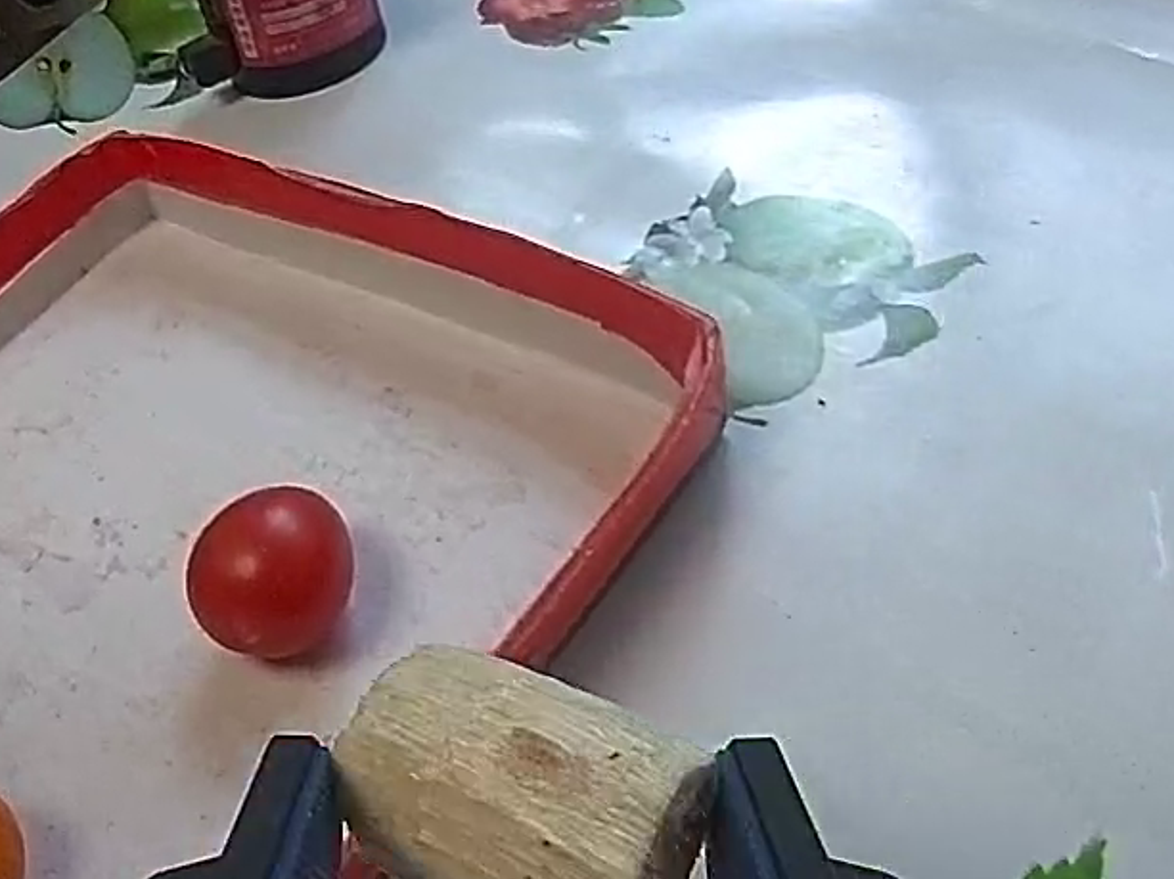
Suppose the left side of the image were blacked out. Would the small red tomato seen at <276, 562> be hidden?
yes
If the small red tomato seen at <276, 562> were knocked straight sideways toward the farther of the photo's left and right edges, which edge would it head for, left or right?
right
